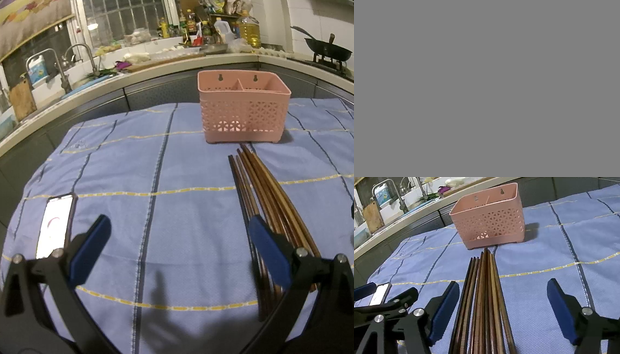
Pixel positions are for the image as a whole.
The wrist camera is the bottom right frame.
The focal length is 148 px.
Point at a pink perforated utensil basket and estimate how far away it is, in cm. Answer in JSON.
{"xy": [488, 218], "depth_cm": 31.4}
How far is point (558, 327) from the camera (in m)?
0.16
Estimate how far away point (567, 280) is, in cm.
21.1
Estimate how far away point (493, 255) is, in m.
0.32
